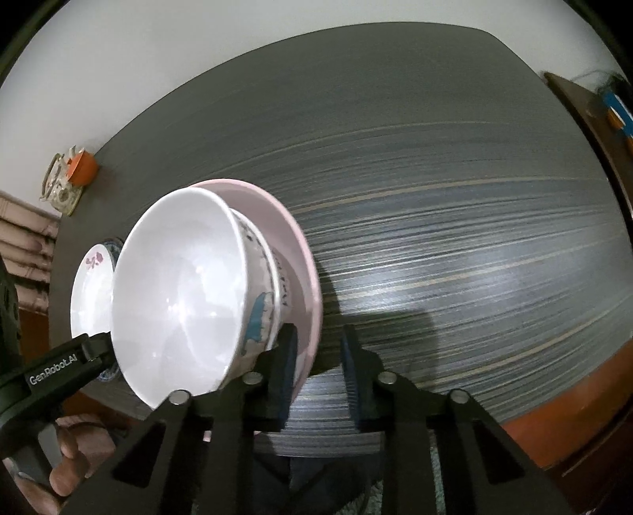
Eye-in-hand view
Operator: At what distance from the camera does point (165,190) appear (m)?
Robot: 0.227 m.
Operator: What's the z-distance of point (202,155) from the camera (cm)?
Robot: 22.0 cm.
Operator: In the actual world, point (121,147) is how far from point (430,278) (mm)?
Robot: 529 mm.
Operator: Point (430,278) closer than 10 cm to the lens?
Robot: No.
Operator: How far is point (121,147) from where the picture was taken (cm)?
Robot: 31.5 cm.
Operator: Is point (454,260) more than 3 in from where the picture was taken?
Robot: Yes.
